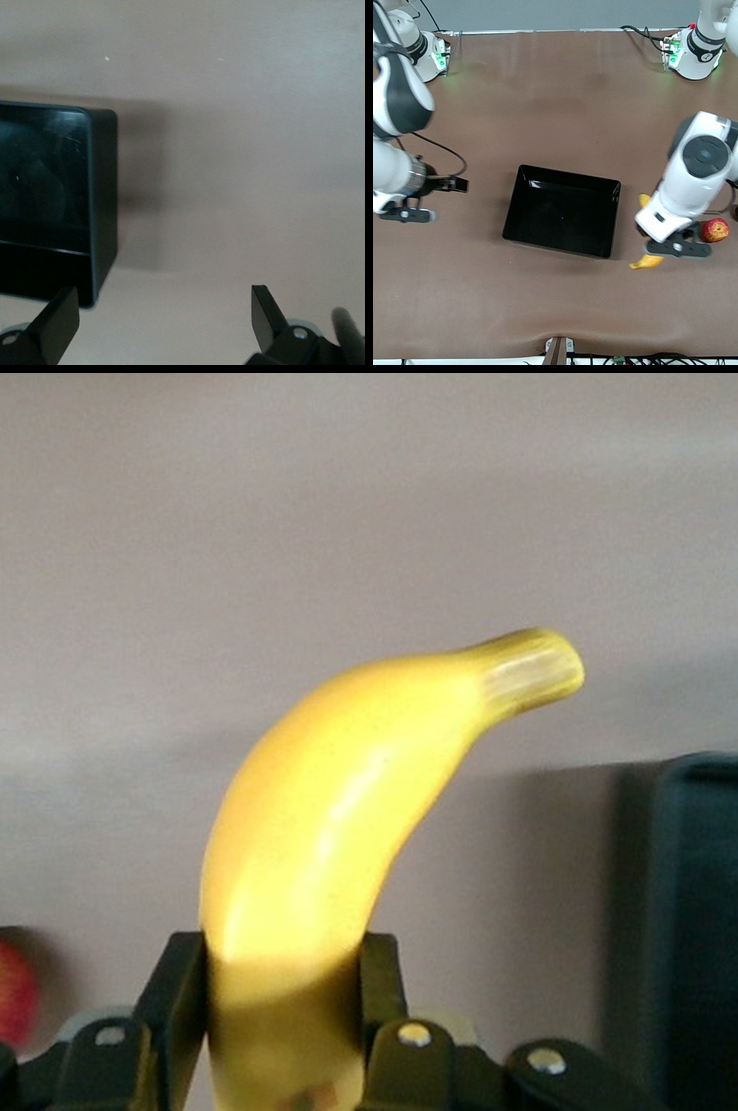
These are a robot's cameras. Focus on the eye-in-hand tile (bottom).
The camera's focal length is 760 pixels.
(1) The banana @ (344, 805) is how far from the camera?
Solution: 15.0 cm
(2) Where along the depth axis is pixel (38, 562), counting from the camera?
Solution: 40.4 cm
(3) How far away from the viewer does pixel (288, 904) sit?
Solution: 14.6 cm
